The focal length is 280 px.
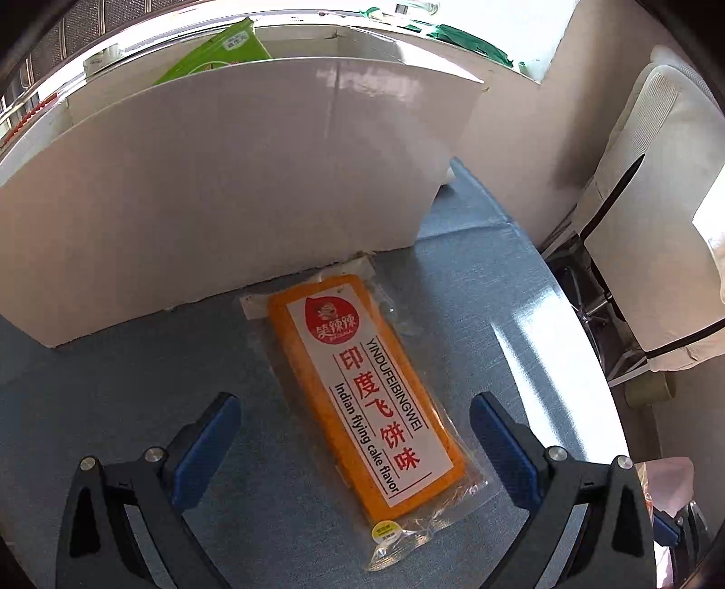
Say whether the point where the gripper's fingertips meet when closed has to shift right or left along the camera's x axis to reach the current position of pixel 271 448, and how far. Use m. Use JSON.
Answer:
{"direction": "left", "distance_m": 0.040}

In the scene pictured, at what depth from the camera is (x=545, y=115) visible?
38.6 cm

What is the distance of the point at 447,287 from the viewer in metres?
0.174

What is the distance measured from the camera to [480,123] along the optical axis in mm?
389

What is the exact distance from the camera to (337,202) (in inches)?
4.78

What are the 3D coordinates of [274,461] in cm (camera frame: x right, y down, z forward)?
(-3.9, 6.9, 11.4)

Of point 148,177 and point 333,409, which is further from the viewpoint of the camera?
point 333,409

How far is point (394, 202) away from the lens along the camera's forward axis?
136 mm

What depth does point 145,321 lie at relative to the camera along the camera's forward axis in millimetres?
130

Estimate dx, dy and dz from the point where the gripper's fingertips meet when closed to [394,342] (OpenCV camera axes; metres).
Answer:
(0.019, -0.021, 0.005)

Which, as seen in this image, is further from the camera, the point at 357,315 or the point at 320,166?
the point at 357,315

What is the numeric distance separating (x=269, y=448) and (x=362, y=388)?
2.09 inches

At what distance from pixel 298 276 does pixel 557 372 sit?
18.8 centimetres

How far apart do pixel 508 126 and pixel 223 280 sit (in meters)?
0.588

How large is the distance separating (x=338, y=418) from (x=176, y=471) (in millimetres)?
73

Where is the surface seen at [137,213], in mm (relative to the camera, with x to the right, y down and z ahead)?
(-84, -39, 77)

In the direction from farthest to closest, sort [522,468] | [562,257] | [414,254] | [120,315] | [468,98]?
[562,257] → [414,254] → [120,315] → [468,98] → [522,468]

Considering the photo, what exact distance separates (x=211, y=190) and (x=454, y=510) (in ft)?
0.605

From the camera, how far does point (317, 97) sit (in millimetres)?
71

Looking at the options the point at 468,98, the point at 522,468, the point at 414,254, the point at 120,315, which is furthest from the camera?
the point at 414,254

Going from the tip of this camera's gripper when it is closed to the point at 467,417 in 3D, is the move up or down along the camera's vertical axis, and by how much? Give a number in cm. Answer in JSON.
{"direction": "down", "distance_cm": 2.2}

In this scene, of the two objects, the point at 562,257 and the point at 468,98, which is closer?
the point at 468,98

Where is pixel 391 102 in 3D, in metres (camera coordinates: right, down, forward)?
(0.013, -0.078, 0.081)

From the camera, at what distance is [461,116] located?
0.095 meters

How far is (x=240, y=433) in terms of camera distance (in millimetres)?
116

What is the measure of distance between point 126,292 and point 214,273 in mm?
52

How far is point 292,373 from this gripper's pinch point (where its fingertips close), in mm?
32
